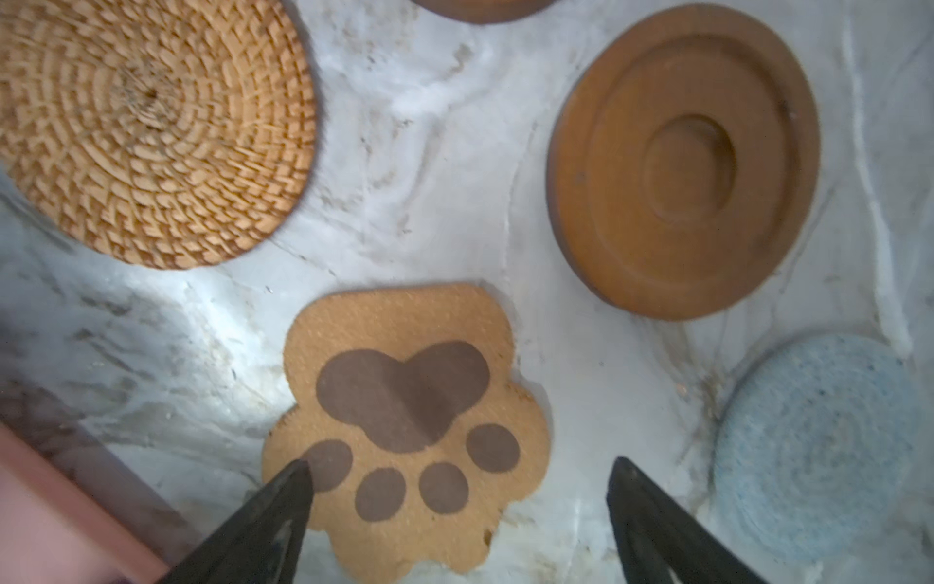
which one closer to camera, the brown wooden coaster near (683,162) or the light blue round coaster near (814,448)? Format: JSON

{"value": "brown wooden coaster"}

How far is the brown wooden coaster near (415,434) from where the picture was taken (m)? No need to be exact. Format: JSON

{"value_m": 0.13}

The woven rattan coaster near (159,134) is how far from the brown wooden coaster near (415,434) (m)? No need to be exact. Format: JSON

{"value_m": 0.14}

